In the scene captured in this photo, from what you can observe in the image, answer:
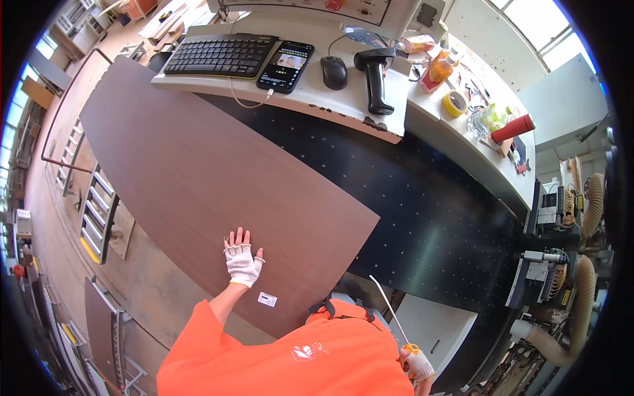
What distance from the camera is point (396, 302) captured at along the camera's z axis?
1.436 m

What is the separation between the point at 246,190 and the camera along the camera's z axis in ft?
2.159

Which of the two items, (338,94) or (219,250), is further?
(219,250)

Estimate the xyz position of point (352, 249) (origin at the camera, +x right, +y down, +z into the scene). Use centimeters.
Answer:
(14.5, 17.4, 65.8)

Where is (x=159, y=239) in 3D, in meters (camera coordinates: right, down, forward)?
(-0.544, 0.150, 0.581)

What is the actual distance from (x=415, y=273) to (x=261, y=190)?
656 mm

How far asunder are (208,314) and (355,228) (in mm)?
513

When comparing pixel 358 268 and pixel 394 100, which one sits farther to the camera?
pixel 358 268

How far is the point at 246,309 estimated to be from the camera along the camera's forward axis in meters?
0.610

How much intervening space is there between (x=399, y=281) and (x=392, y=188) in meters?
0.354

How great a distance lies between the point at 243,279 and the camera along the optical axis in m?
0.574

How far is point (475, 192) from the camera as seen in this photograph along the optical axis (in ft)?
2.410

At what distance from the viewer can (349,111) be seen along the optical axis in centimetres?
36.4

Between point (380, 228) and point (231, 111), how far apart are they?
0.703 metres

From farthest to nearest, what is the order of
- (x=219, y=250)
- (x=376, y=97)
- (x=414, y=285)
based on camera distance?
(x=414, y=285) > (x=219, y=250) > (x=376, y=97)

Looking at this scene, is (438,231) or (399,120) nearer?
(399,120)

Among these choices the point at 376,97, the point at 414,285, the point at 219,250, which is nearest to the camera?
the point at 376,97

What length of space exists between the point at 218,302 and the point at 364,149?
2.273 feet

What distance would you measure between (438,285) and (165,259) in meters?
1.898

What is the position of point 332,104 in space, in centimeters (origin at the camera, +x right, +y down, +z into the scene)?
(4.5, -18.3, 36.7)

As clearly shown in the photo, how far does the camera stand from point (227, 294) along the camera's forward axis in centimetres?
49.8

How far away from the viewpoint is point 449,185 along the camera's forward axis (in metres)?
0.719

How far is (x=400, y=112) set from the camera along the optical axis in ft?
1.241
